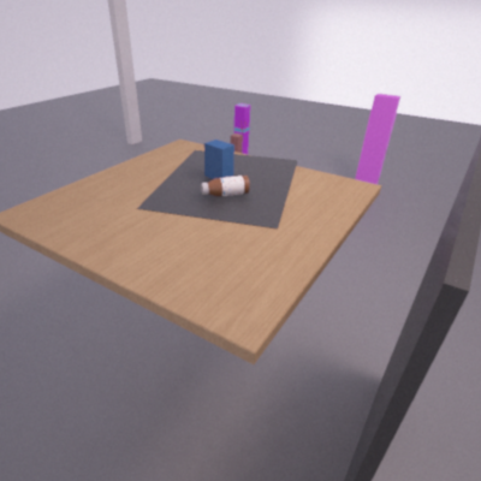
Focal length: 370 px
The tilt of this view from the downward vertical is 58 degrees.
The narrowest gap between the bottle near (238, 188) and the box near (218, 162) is 55 mm.
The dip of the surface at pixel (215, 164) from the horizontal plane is 90 degrees.
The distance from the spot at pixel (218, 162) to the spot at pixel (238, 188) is 120 mm.
